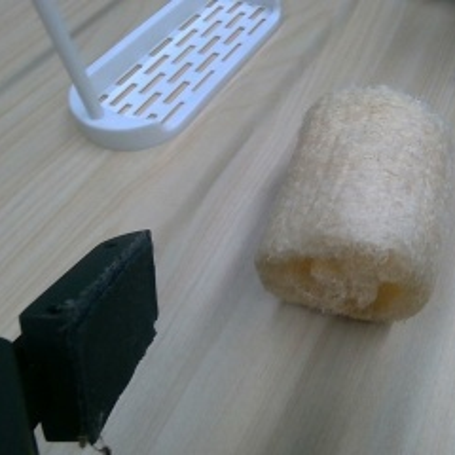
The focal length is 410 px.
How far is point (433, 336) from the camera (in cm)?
16.5
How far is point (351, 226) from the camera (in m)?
0.119
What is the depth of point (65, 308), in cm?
6.5
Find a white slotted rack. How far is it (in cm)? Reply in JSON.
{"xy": [143, 90], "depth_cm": 24.5}
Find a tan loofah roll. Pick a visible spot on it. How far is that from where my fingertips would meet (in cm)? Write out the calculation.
Where the fingertips would meet: pixel (313, 255), depth ≈ 11.4 cm
Tan loofah roll: pixel (347, 251), depth ≈ 11.9 cm
Ahead = object depth - fingertip depth = 11.9 - 11.4 = 0.5 cm
Right of the fingertips ≈ 1.0 cm
Down from the fingertips ≈ -0.1 cm
Total distance = sqrt(ahead^2 + right^2 + down^2) = sqrt(0.5^2 + 1.0^2 + (-0.1)^2) = 1.1 cm
